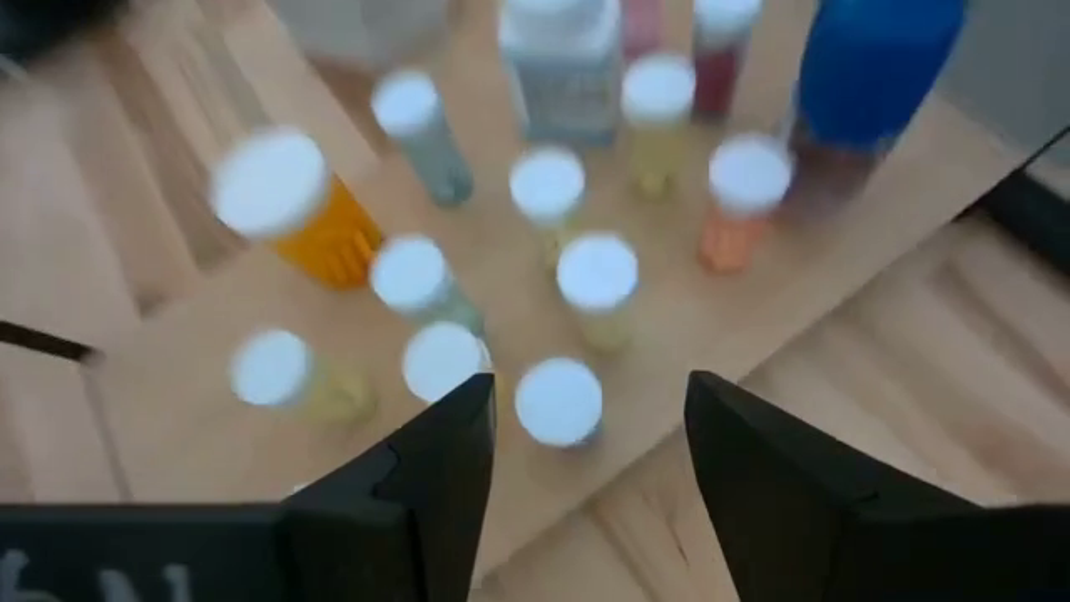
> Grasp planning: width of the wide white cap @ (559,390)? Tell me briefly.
Roughly 0.026 metres.
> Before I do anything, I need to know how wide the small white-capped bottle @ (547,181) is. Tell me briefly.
Best guess: 0.022 metres.
